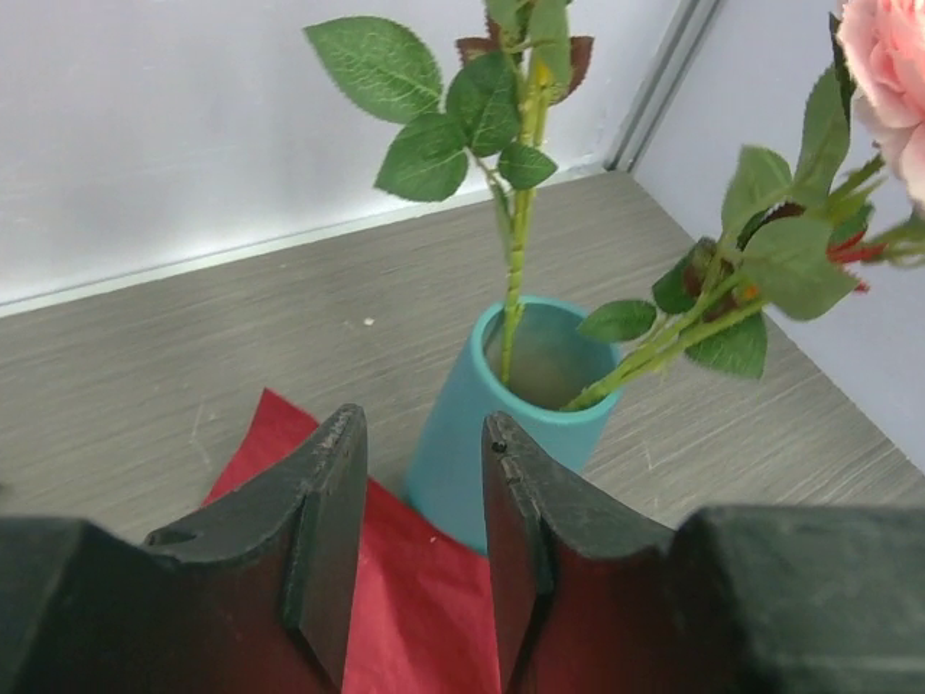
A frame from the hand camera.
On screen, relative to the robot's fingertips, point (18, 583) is lower.
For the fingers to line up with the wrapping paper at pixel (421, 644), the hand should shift 4 millimetres to the left.
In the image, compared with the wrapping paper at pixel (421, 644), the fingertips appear higher.
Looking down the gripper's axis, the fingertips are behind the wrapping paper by 20 millimetres.
